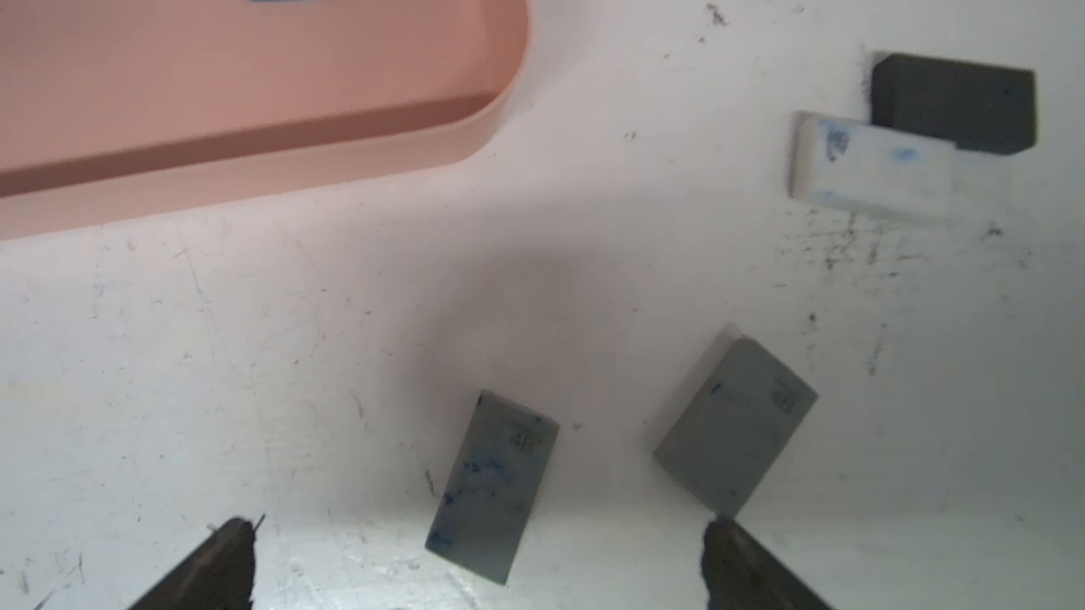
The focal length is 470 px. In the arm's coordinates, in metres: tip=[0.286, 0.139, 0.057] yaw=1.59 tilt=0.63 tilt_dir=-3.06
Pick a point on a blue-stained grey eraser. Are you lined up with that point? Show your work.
Blue-stained grey eraser: at (494, 485)
Where the gripper would land if lowered vertically: (488, 489)
Offset right in the image ≈ 0.002 m
Offset up in the image ≈ 0.001 m
Image right, in the arm's axes = (cos(yaw), sin(yaw)) = (cos(1.59), sin(1.59)) = (-0.019, 1.000)
Image up, in the arm's axes = (-sin(yaw), cos(yaw)) = (-1.000, -0.019)
Move = offset right · image right + offset up · image up = 0.002 · (-0.019, 1.000) + 0.001 · (-1.000, -0.019) = (-0.001, 0.002) m
Target = tip + move = (0.286, 0.139) + (-0.001, 0.002) = (0.285, 0.141) m
Distance to move = √((-0.001)² + 0.002²) = 0.002 m
Lined up (within 0.02 m)? 0.002 < 0.02, so yes
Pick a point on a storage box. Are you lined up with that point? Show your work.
Storage box: at (105, 80)
Where the gripper would land if lowered vertically: (488, 489)
Offset right in the image ≈ -0.131 m
Offset up in the image ≈ 0.122 m
Image right, in the arm's axes = (cos(yaw), sin(yaw)) = (cos(1.59), sin(1.59)) = (-0.019, 1.000)
Image up, in the arm's axes = (-sin(yaw), cos(yaw)) = (-1.000, -0.019)
Move = offset right · image right + offset up · image up = -0.131 · (-0.019, 1.000) + 0.122 · (-1.000, -0.019) = (-0.120, -0.133) m
Target = tip + move = (0.286, 0.139) + (-0.120, -0.133) = (0.166, 0.006) m
Distance to move = √((-0.120)² + (-0.133)²) = 0.179 m
Lined up (within 0.02 m)? 0.179 ≥ 0.02, so no
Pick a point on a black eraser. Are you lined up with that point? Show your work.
Black eraser: at (953, 103)
Where the gripper would land if lowered vertically: (488, 489)
Offset right in the image ≈ 0.149 m
Offset up in the image ≈ 0.111 m
Image right, in the arm's axes = (cos(yaw), sin(yaw)) = (cos(1.59), sin(1.59)) = (-0.019, 1.000)
Image up, in the arm's axes = (-sin(yaw), cos(yaw)) = (-1.000, -0.019)
Move = offset right · image right + offset up · image up = 0.149 · (-0.019, 1.000) + 0.111 · (-1.000, -0.019) = (-0.114, 0.147) m
Target = tip + move = (0.286, 0.139) + (-0.114, 0.147) = (0.172, 0.286) m
Distance to move = √((-0.114)² + 0.147²) = 0.186 m
Lined up (within 0.02 m)? 0.186 ≥ 0.02, so no
